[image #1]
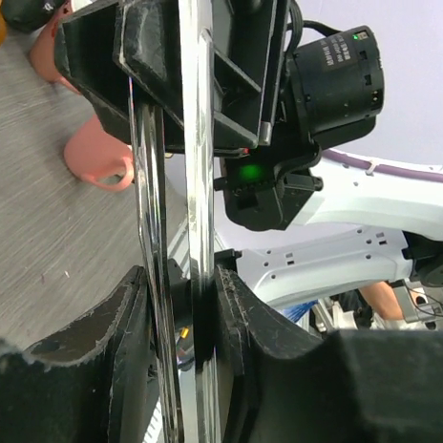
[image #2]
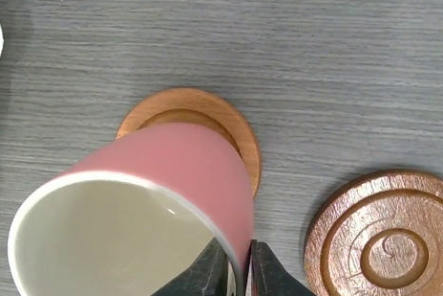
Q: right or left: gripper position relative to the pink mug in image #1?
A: right
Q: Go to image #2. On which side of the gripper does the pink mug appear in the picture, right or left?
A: left
